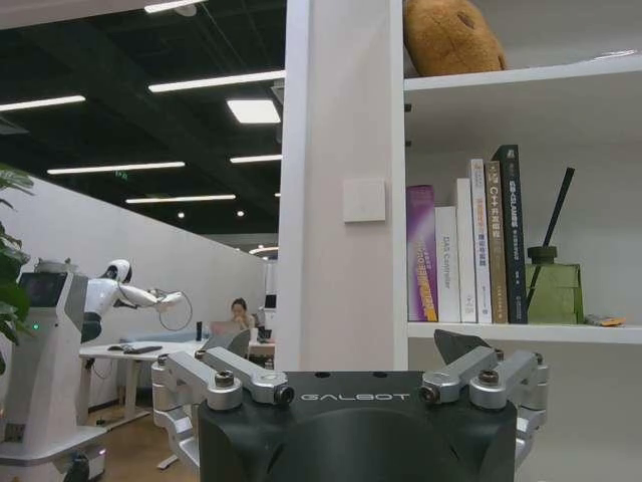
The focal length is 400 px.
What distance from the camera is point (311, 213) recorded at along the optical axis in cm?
82.2

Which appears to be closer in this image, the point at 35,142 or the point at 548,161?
the point at 548,161

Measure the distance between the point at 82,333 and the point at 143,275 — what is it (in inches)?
84.41

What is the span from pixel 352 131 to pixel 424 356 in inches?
18.72

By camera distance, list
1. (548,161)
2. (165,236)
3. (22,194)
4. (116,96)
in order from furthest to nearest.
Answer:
1. (165,236)
2. (116,96)
3. (22,194)
4. (548,161)

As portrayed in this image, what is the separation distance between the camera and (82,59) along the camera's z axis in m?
3.70

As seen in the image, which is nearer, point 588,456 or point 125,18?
point 588,456

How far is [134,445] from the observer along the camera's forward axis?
2929 mm

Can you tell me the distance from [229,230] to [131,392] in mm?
3211

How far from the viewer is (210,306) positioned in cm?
560.0

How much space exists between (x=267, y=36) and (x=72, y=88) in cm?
228.5

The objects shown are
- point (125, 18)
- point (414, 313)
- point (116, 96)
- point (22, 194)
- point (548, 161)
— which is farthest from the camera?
point (116, 96)

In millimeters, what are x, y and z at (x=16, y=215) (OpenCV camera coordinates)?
(-2424, -243, 3158)

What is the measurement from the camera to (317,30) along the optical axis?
88.9cm

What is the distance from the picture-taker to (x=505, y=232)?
554 millimetres

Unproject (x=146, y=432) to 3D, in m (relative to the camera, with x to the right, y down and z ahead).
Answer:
(-1.400, 1.515, 3.198)

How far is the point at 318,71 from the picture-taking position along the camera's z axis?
2.862 ft

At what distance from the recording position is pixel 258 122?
506.9 cm

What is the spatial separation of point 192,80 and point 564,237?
171.76 inches

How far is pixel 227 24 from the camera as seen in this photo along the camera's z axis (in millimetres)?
3837

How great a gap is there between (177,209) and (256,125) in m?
2.02

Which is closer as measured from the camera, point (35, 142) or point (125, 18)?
point (125, 18)

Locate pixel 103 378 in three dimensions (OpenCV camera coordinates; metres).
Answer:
(-2.036, 1.250, 3.723)
